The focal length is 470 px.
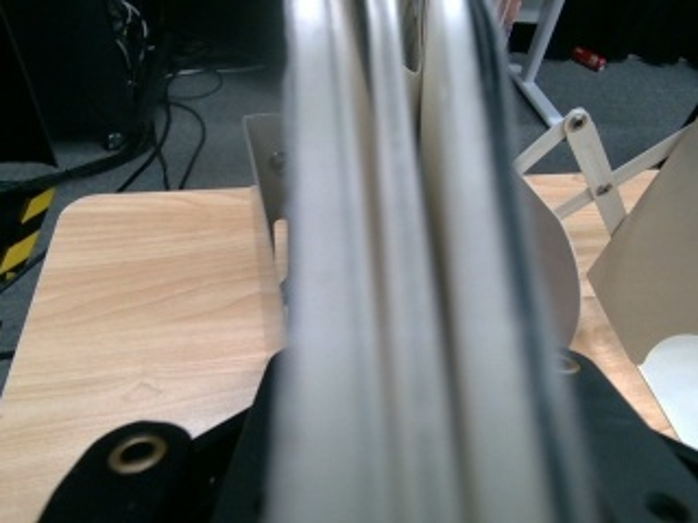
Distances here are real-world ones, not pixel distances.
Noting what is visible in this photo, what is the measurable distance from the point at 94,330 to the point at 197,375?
0.076 metres

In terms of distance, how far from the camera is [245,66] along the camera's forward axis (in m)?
1.798

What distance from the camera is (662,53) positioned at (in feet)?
6.974

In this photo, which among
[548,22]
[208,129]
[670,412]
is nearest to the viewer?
[670,412]

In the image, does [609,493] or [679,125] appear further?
[679,125]

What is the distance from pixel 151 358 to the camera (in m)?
0.291

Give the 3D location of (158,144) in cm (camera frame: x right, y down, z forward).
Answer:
(-57.8, -35.4, 143.7)

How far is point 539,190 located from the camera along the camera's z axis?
427mm

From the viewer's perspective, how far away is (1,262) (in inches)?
42.79

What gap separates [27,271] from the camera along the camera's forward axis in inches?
42.80

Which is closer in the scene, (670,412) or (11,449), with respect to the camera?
(11,449)

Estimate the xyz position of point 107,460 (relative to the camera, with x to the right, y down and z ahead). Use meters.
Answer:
(-0.031, 0.026, 0.061)

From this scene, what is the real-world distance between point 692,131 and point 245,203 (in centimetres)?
30.2

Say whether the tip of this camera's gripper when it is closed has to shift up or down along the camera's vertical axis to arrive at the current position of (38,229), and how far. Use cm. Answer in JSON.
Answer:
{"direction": "up", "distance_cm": 8.4}

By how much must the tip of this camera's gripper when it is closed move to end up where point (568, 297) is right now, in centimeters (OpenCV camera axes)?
(7.0, 0.7, 6.4)

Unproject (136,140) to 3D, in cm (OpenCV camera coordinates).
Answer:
(-62.6, -35.7, 139.5)

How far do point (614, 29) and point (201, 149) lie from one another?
1839mm

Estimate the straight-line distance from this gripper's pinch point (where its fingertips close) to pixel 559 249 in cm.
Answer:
9.6

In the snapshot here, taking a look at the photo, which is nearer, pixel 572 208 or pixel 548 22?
pixel 572 208

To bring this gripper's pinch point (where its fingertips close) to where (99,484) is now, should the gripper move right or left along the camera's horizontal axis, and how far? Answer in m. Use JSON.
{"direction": "left", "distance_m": 0.043}

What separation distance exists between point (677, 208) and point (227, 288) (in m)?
0.279

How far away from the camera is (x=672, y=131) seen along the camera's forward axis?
1.752 m

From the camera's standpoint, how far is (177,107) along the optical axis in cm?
157.4

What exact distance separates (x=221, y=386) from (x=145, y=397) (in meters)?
0.043

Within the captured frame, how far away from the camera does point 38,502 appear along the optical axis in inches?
9.27

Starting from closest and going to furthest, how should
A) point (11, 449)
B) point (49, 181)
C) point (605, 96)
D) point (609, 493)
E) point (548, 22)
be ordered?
point (609, 493), point (11, 449), point (49, 181), point (548, 22), point (605, 96)

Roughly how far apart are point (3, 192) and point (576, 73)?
6.962 feet
